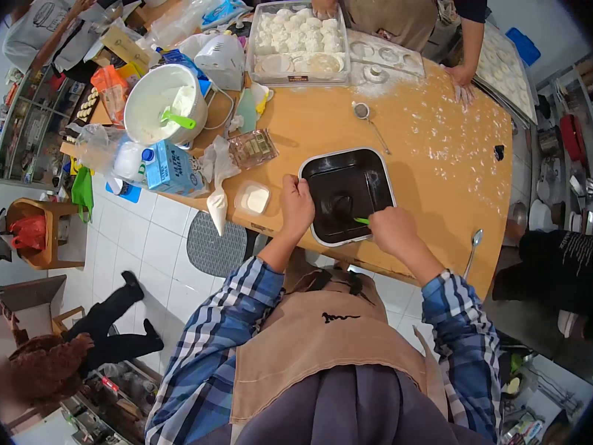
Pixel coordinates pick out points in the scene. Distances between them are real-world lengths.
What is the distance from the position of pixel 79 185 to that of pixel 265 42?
71.74 inches

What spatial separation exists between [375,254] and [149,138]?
65.6 cm

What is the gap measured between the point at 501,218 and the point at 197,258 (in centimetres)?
111.2

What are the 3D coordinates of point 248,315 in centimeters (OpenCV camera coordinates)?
(-7.4, 14.5, 32.9)

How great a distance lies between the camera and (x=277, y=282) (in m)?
0.371

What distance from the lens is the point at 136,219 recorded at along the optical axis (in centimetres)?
130.7

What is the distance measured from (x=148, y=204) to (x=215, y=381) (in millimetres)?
1468

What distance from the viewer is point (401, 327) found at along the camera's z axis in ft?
3.848

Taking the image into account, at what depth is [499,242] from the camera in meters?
0.505

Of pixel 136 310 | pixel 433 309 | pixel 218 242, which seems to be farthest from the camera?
pixel 136 310

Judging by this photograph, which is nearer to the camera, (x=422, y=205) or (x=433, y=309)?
(x=433, y=309)

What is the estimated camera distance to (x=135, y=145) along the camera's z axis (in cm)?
37.0

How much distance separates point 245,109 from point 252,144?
0.110 m

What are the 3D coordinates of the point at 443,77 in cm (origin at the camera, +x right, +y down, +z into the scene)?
(48.9, -47.5, 51.9)

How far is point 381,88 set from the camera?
1.760 feet

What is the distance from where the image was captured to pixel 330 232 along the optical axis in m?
0.559

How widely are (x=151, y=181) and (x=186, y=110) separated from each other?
21.0 cm

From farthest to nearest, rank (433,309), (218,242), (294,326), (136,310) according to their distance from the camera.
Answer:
(136,310)
(218,242)
(433,309)
(294,326)

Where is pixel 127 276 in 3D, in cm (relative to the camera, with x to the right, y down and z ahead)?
(-120.2, 38.7, 126.6)

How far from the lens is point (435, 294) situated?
285 millimetres

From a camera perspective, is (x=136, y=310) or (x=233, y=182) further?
(x=136, y=310)

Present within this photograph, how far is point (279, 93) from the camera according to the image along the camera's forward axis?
1.803ft
